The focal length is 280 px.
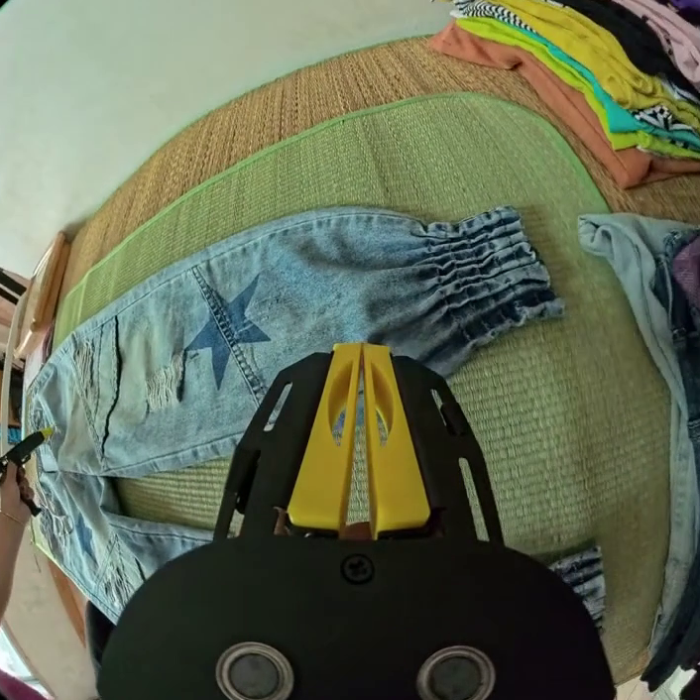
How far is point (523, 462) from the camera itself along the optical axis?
0.519 feet

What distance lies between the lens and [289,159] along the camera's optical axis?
294 mm

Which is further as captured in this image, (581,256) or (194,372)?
(194,372)

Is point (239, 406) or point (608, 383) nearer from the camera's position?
point (608, 383)

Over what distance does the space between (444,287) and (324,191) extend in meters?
0.166

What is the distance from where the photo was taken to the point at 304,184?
0.895 ft

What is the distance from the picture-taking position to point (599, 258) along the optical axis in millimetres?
165

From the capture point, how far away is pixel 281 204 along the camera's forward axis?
27.7cm

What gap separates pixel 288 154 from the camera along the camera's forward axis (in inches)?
11.67

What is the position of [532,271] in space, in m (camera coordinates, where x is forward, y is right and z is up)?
(0.168, 0.129, 0.057)

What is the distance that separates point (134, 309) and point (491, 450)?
44.9cm

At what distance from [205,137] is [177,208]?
18.0 cm

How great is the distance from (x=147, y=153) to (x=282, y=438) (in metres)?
0.792

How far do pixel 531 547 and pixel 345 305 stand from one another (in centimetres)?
22.5

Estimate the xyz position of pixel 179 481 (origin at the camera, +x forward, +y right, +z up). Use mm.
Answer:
(240, -177, -134)

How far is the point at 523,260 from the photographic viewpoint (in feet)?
0.566

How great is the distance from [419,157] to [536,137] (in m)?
0.133

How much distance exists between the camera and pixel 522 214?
0.192m

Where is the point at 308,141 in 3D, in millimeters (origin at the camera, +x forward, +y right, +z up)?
(291, -53, 260)

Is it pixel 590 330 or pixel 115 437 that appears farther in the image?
pixel 115 437

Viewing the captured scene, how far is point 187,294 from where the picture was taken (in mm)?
289
